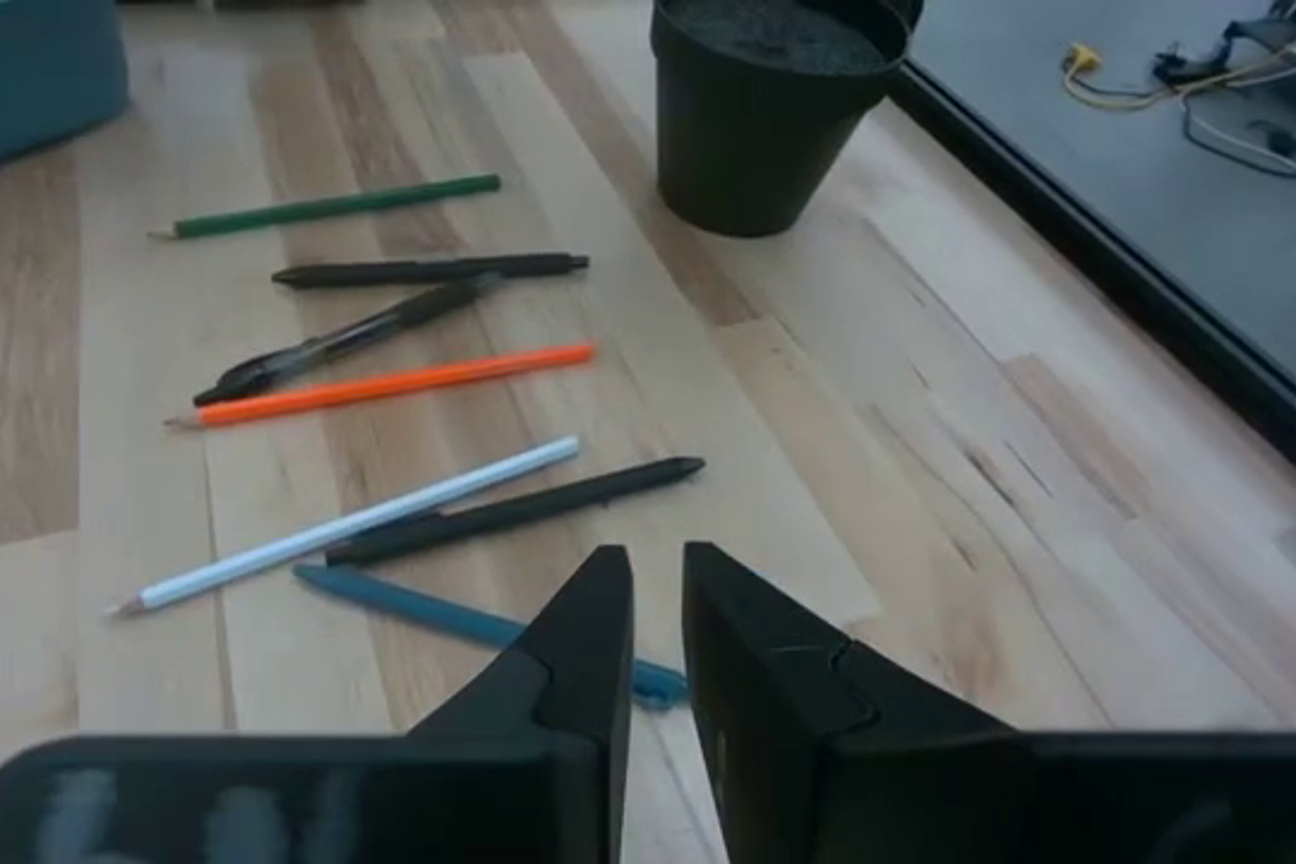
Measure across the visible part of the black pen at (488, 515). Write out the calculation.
True size ≈ 14.5 cm
Edges: (327, 556), (702, 461)
Apparent size = √((702 - 327)² + (556 - 461)²) = 387 px
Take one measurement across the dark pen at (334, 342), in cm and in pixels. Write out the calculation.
True size ≈ 14.1 cm
Edges: (194, 402), (495, 274)
Apparent size = √((495 - 194)² + (402 - 274)²) = 327 px
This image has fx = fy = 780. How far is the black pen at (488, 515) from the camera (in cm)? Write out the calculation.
Depth = focal length × true size / apparent size = 780 × 14.5 / 387 = 29.2 cm
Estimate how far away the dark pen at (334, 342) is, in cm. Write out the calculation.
Depth = focal length × true size / apparent size = 780 × 14.1 / 327 = 33.6 cm
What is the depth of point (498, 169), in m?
0.43
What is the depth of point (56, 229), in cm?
36.3
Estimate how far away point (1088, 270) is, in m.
0.42
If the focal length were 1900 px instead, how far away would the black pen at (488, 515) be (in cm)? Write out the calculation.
Depth = focal length × true size / apparent size = 1900 × 14.5 / 387 = 71.2 cm
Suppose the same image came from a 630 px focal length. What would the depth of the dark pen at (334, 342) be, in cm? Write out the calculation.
Depth = focal length × true size / apparent size = 630 × 14.1 / 327 = 27.2 cm
